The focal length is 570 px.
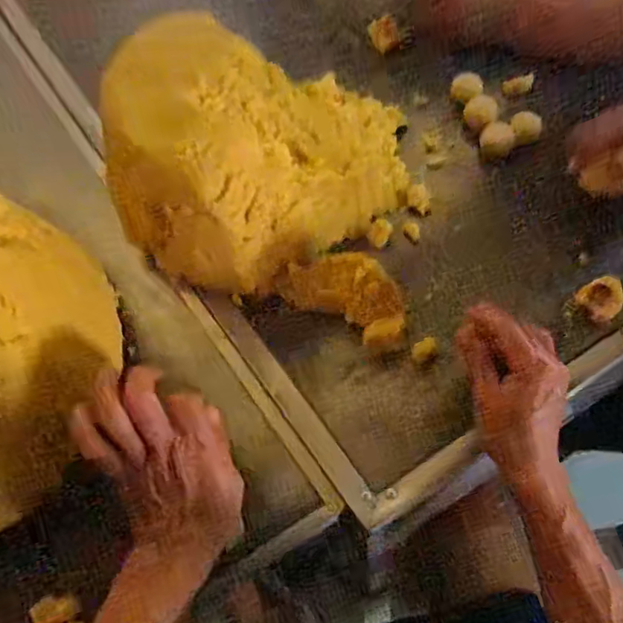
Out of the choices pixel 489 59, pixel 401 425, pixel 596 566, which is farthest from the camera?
pixel 489 59

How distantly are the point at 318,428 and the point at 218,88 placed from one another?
31.5 cm

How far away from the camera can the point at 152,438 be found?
42.8cm

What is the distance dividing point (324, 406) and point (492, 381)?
5.92 inches

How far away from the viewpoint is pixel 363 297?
1.763 ft

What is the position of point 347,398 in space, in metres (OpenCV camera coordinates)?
(0.035, 0.083, 0.503)

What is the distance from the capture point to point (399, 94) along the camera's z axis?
786 mm

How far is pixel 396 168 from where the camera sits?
65.3 cm

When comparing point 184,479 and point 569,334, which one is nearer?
point 184,479

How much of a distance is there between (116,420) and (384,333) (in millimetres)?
234

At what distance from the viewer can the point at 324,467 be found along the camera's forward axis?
473 millimetres

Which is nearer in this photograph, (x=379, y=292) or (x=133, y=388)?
(x=133, y=388)

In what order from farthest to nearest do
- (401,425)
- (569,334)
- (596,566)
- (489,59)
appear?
1. (489,59)
2. (569,334)
3. (401,425)
4. (596,566)

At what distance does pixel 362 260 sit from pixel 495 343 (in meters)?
0.150

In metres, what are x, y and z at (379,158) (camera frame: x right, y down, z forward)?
(0.078, -0.152, 0.637)

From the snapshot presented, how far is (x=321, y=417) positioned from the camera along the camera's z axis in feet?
1.640

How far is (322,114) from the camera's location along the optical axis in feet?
2.089

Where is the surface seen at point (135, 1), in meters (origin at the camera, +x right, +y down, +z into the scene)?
(-0.268, -0.481, 1.087)

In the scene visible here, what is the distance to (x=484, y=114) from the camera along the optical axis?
0.672 m

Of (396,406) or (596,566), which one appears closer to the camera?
(596,566)

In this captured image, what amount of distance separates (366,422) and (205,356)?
6.53 inches

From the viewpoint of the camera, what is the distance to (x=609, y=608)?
364 millimetres

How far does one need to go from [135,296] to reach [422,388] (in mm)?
296
